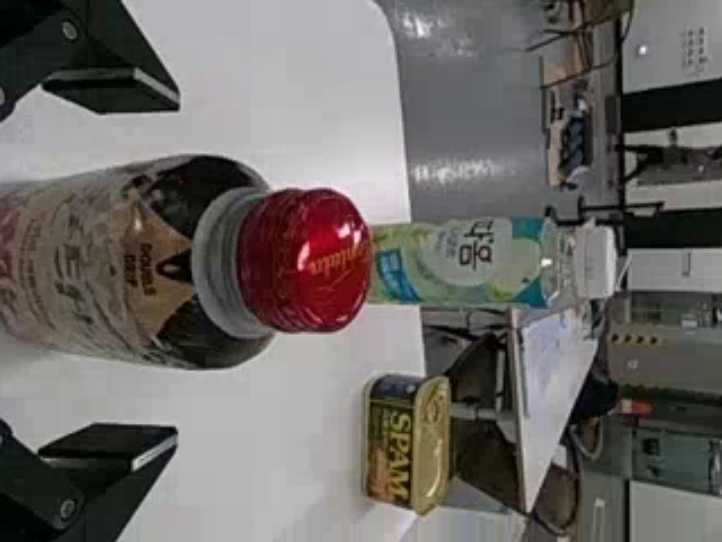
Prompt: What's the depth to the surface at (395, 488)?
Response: 361mm

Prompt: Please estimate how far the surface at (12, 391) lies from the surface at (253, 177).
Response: 124mm

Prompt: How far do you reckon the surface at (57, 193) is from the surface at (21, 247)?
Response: 19mm

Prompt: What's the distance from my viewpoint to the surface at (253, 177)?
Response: 149mm

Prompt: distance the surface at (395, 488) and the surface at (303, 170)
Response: 239mm

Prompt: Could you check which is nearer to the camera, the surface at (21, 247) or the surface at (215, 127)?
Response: the surface at (21, 247)

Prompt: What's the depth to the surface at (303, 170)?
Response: 317mm

